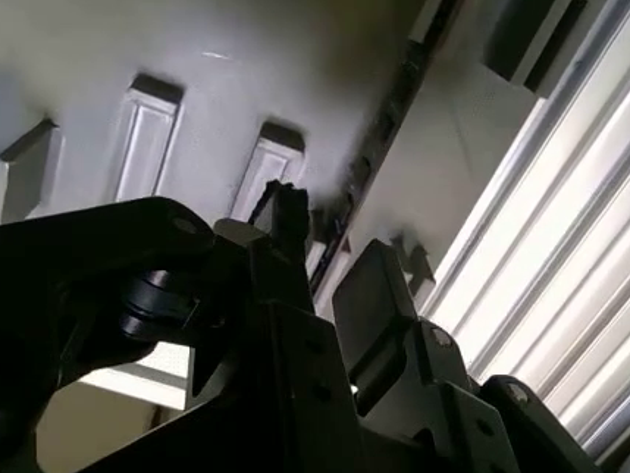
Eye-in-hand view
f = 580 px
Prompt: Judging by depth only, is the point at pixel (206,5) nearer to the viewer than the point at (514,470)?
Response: no

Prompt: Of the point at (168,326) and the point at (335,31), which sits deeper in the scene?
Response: the point at (335,31)

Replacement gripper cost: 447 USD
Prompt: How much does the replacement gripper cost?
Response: 447 USD

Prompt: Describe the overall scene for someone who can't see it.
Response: A dark mechanical gripper fills the lower part of the view, mostly in shadow. Behind it is a grey surface with raised rectangular shapes and a dark strip running diagonally. On the right, brightly lit pale slats or ridges also run diagonally.

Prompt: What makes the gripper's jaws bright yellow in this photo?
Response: The gripper's jaws aren't bright yellow; they look black.

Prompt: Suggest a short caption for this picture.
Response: Dark gripper against a pale, ridged surface

